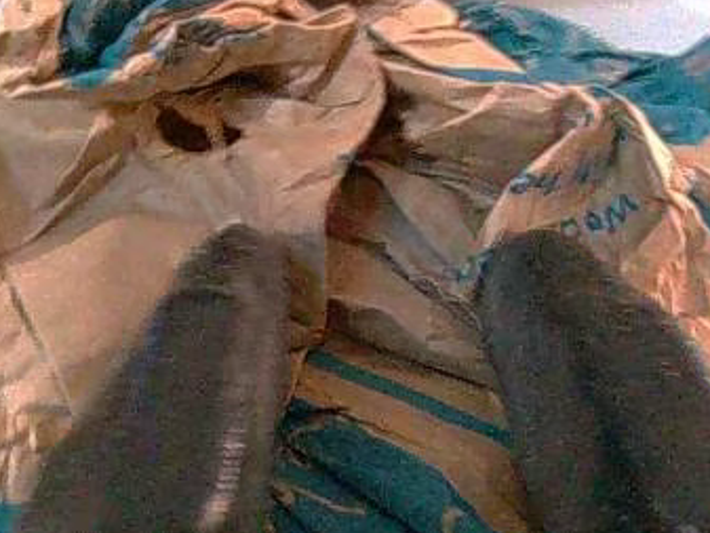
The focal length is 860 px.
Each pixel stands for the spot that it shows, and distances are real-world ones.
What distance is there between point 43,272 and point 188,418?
5.1cm

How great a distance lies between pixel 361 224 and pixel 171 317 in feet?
0.139

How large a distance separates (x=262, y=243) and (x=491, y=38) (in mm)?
73

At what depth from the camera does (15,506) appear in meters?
0.086

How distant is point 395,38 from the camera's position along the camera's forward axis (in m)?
0.129

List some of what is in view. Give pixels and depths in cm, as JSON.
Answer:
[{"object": "bag", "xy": [285, 125], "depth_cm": 11.6}]

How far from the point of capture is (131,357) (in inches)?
3.10

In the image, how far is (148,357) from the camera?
0.077 metres

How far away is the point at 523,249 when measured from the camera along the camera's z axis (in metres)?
0.098

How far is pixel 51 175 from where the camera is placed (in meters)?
0.114

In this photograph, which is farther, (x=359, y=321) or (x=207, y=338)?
(x=359, y=321)

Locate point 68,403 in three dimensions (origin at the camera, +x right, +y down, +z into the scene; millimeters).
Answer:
(-31, 15, 93)

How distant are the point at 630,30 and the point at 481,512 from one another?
112mm

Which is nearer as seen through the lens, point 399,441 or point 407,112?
point 399,441

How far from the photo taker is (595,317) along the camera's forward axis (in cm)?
8.1

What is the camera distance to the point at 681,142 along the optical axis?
13.1cm

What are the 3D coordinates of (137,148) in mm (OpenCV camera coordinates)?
(-30, -16, 117)
